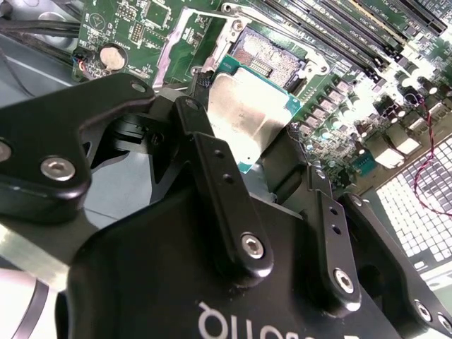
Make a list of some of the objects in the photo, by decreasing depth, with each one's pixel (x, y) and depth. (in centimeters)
white round object: [325, 133], 27.4 cm
white round object: [335, 123], 26.6 cm
white round object: [347, 113], 25.7 cm
white round object: [357, 102], 25.4 cm
black cable: [65, 58], 25.1 cm
white round object: [405, 80], 23.1 cm
black cable: [68, 34], 23.0 cm
white round object: [111, 57], 22.9 cm
black cable: [56, 25], 22.6 cm
white round object: [414, 70], 22.5 cm
green motherboard: [366, 46], 21.9 cm

